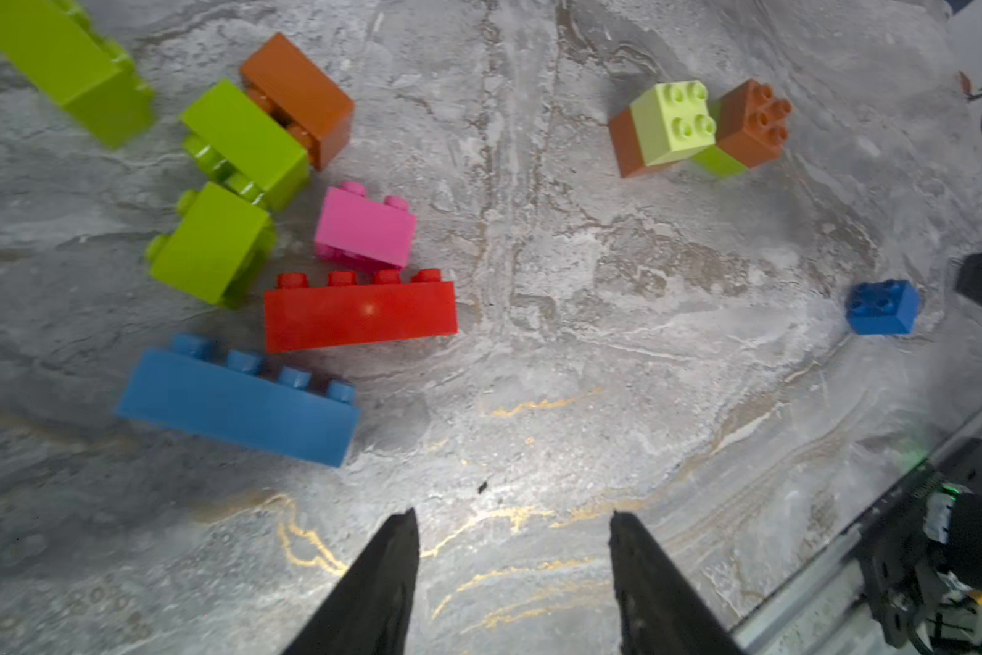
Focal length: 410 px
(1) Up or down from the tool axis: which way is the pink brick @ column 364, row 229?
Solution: The gripper should go up.
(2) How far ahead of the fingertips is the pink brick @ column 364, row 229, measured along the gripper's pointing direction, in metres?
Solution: Estimated 0.081 m.
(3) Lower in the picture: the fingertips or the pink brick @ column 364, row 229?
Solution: The fingertips are lower in the picture.
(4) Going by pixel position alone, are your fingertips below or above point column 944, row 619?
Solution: The fingertips appear above point column 944, row 619 in the shot.
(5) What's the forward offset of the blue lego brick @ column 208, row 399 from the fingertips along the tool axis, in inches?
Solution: Roughly 1.5 in.
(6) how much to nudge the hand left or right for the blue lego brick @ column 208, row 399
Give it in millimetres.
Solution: Should be 93 mm left.
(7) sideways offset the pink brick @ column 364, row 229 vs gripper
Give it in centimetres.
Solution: Best guess: 5.3 cm left.
